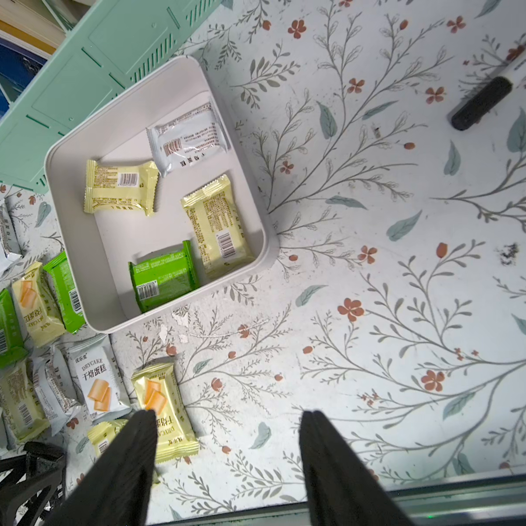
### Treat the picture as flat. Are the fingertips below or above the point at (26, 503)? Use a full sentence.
The fingertips appear above the point at (26, 503) in the picture.

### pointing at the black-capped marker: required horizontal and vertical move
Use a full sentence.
Getting the TCP in line with the black-capped marker takes 7.5 inches right and 3.4 inches up.

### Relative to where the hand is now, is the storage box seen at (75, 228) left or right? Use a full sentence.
To line up with the storage box, the gripper must shift left.

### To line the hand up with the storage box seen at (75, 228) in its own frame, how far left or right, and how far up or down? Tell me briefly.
You'd move 6.5 inches left and 1.0 inches down.

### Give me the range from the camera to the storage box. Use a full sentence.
Looking through the camera, the storage box is about 12.1 inches away.

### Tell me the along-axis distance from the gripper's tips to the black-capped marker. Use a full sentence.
For the fingertips to be even with the black-capped marker, the arm must advance 7.4 inches.

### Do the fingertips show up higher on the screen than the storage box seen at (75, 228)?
No.

